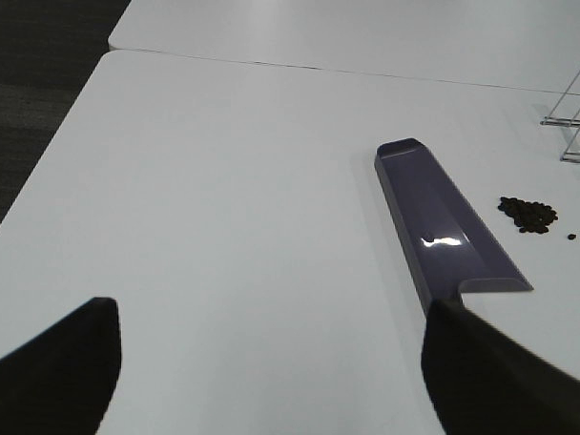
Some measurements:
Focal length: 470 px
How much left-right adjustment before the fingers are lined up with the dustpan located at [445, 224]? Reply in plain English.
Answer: Seen from the wrist camera, the dustpan located at [445, 224] is offset from the fingertips by 0.179 metres to the right.
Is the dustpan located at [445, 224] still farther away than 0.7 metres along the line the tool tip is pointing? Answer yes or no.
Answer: no
